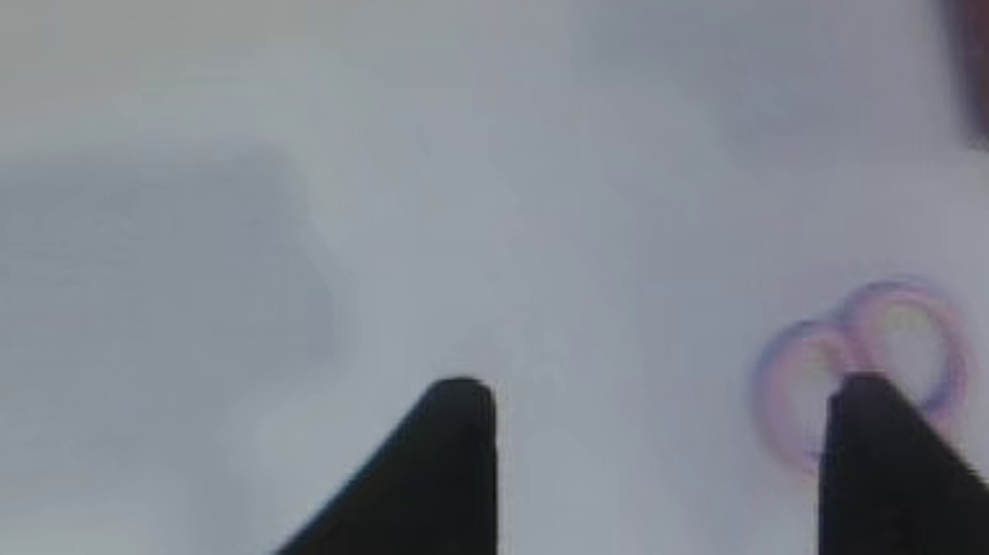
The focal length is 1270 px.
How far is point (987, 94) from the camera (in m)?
0.309
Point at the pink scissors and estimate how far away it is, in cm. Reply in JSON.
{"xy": [812, 354], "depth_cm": 29.5}
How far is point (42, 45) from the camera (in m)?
0.278
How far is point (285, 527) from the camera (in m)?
0.268
